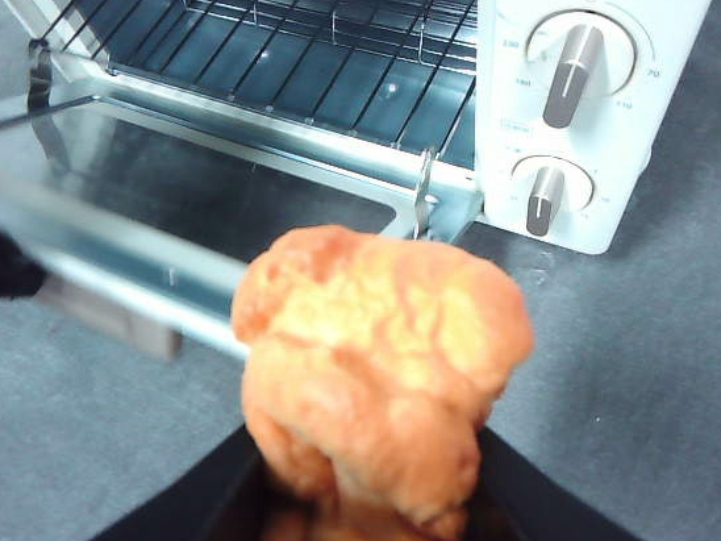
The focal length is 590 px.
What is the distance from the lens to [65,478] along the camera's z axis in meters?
0.32

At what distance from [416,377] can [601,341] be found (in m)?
0.26

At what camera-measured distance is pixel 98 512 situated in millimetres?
312

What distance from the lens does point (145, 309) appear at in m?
0.22

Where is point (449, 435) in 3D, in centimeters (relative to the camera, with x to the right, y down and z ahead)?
(1.3, 2.4, 8.6)

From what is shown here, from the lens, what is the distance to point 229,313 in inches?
8.37

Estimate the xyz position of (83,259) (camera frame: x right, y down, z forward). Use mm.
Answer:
(-104, -4, 224)

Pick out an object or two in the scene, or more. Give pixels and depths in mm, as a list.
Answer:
- bread [380,354]: 90 mm

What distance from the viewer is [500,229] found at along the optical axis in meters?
0.35

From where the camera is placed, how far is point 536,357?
0.32m

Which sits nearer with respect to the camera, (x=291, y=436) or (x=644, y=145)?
(x=291, y=436)

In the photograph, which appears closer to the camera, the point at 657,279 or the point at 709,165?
the point at 657,279

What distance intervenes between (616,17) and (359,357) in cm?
15.5

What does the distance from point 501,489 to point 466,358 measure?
0.74 inches

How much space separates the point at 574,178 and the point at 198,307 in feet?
0.55

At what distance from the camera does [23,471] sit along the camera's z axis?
1.078ft

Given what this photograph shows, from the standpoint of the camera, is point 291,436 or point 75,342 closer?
point 291,436

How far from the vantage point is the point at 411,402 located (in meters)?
0.09
